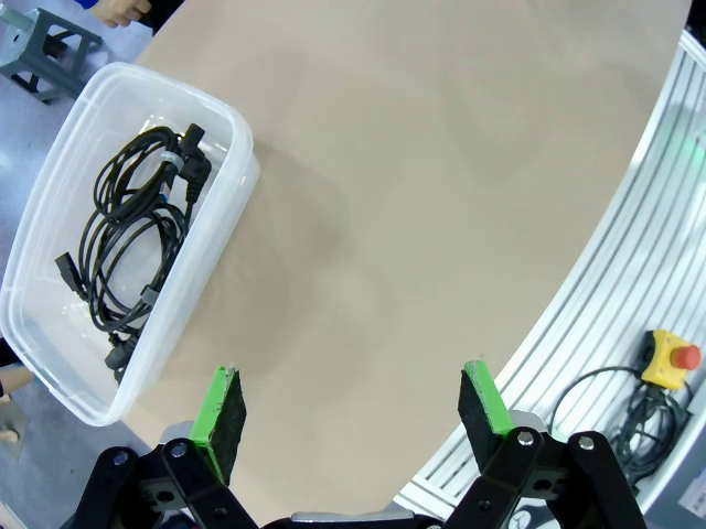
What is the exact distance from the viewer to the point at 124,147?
1.258ft

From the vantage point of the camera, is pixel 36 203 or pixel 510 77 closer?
pixel 36 203

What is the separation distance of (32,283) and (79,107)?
210 mm

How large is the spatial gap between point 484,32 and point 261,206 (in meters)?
0.333

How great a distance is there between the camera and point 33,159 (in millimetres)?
1439

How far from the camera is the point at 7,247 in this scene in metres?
1.469

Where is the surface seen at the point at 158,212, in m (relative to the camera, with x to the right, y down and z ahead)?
(-0.205, -0.063, 0.388)

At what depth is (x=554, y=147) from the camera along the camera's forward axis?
392mm

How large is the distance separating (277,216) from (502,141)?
25.6 centimetres

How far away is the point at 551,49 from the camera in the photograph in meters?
0.391

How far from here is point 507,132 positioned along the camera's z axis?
397mm

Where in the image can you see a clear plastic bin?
(225, 220)

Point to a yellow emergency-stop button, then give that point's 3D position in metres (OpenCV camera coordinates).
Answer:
[670,358], at (0.478, 0.130, 0.453)

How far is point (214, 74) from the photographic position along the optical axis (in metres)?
0.425

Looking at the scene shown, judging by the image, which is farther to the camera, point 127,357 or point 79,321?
point 79,321

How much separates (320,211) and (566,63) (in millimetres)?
350

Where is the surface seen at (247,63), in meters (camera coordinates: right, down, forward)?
(-0.124, -0.248, 0.422)

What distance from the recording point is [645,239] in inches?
20.38

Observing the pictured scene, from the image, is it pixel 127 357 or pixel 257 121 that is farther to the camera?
pixel 257 121
